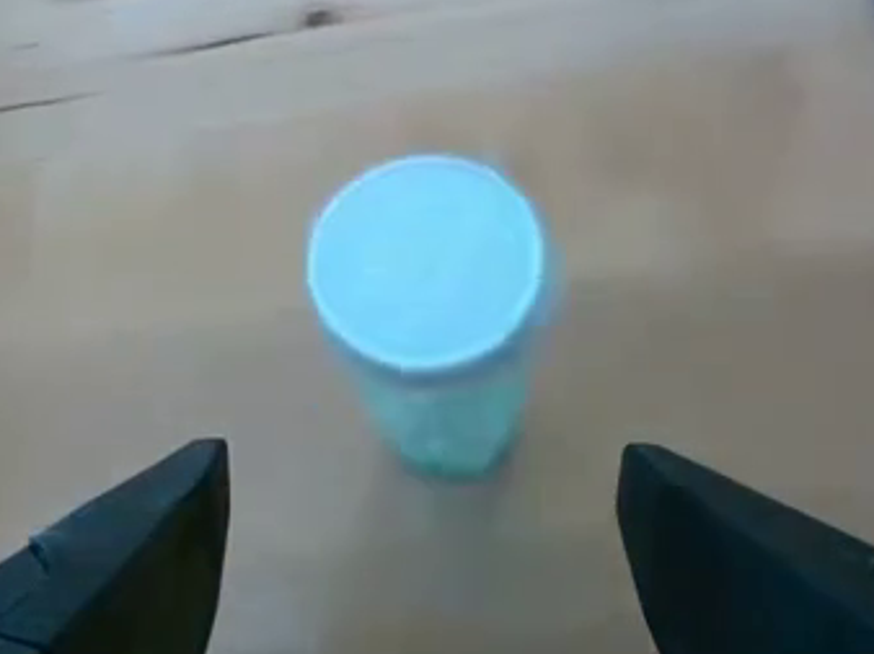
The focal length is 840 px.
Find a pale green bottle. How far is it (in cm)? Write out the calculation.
Pixel: (427, 308)
Edge pixels: (309, 293), (531, 330)
Span in pixels = √((531 − 309)² + (330 − 293)²) = 225 px
True span ≈ 2.6 cm
Distance from the camera = focal length × true span / span in pixels = 840 × 2.6 / 225 = 9.7 cm
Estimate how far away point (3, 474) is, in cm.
16.6
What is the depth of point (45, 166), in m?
0.193
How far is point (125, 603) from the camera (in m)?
0.069
